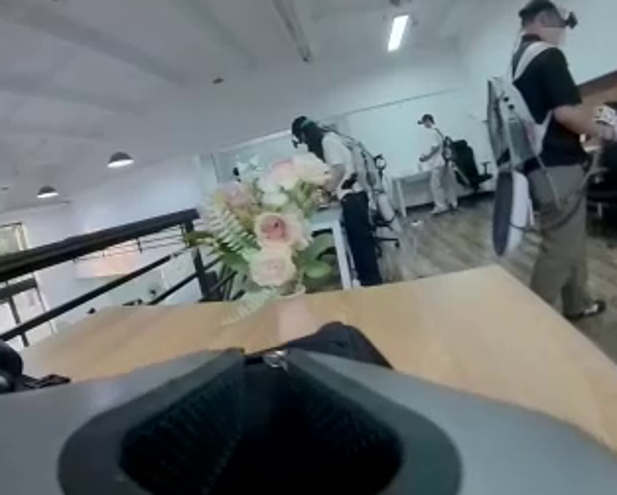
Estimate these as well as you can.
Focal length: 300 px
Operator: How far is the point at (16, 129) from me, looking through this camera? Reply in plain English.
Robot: The depth at the point at (16, 129) is 3.57 meters.
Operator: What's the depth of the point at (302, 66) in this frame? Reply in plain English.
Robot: The point at (302, 66) is at a depth of 5.21 meters.
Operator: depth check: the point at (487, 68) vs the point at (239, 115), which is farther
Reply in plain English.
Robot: Of the point at (487, 68) and the point at (239, 115), the more distant from the viewpoint is the point at (239, 115).
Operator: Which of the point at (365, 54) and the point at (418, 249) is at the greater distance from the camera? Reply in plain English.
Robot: Of the point at (365, 54) and the point at (418, 249), the camera is farther from the point at (365, 54).
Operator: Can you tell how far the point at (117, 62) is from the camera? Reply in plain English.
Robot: In this image, the depth of the point at (117, 62) is roughly 3.48 meters.
